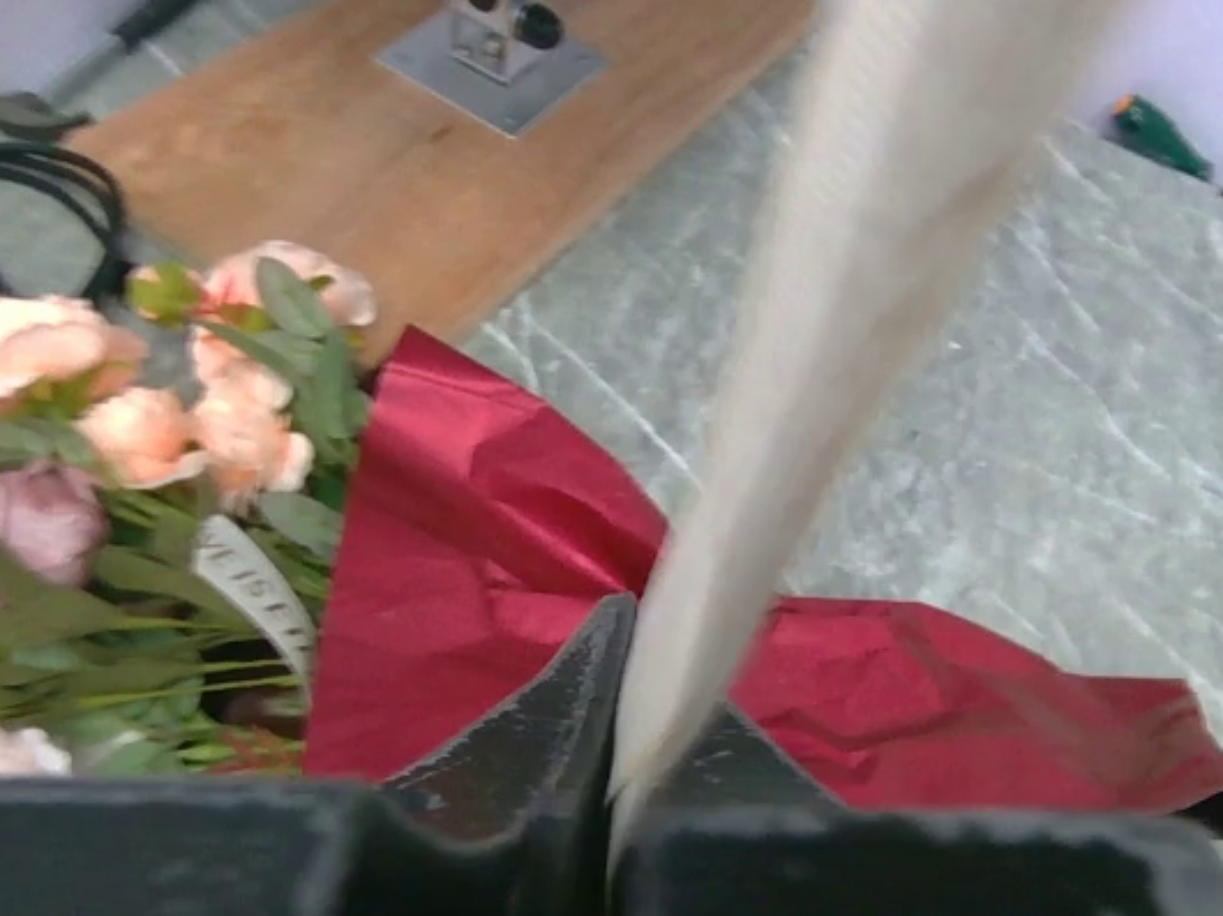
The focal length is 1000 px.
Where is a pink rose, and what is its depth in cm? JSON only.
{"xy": [38, 511], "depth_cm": 30.5}
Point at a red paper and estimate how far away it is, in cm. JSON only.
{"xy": [506, 527], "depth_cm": 39.1}
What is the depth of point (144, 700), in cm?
32.7
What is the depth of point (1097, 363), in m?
0.572
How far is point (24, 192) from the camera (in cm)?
48.4
